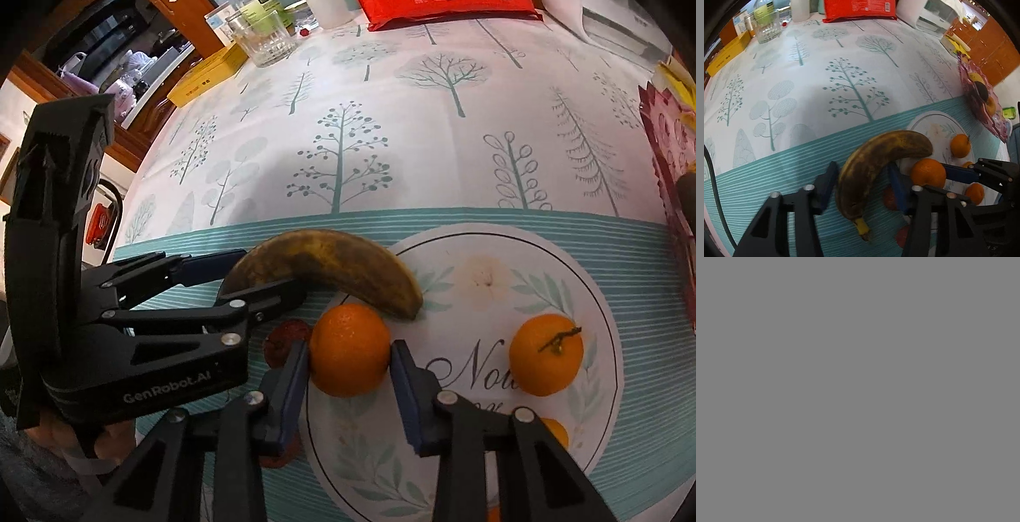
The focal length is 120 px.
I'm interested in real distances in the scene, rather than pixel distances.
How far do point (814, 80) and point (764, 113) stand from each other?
3.47 inches

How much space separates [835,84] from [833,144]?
0.086 meters

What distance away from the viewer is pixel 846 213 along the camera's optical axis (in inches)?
3.70

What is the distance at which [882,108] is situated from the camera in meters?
0.160

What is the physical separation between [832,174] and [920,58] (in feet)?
1.008

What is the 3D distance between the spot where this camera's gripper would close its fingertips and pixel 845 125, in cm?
4.9

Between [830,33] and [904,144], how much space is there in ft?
0.919

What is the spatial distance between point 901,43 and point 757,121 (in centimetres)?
34.6

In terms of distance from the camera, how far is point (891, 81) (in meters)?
0.179

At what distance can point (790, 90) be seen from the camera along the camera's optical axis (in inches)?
5.67

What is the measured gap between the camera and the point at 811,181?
0.117 m

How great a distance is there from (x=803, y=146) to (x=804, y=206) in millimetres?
82

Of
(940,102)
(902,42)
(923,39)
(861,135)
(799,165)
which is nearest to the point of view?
(799,165)

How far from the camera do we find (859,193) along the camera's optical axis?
0.097m

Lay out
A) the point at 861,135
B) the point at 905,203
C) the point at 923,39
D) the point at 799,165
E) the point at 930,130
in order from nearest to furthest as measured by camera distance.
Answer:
1. the point at 905,203
2. the point at 799,165
3. the point at 861,135
4. the point at 930,130
5. the point at 923,39

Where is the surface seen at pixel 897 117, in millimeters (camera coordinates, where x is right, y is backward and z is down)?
(49, -160, -23)

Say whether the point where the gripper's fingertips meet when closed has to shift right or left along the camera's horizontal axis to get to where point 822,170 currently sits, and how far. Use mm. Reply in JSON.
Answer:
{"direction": "left", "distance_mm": 42}

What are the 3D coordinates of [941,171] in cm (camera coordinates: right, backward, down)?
(8.4, -10.3, 3.9)

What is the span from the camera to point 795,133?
5.07 inches

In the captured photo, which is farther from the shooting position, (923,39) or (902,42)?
(923,39)

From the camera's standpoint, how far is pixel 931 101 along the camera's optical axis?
0.605 feet

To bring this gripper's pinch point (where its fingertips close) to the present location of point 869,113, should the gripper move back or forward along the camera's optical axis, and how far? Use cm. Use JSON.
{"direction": "forward", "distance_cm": 2.3}

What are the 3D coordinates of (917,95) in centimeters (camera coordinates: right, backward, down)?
(9.4, -18.1, -6.6)

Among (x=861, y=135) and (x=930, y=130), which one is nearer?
(x=861, y=135)

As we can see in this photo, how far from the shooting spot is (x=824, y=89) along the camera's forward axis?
15.3 centimetres

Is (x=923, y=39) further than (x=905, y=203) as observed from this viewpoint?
Yes

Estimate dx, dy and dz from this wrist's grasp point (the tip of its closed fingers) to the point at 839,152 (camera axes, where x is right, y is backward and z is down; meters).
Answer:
(-0.024, -0.002, -0.015)
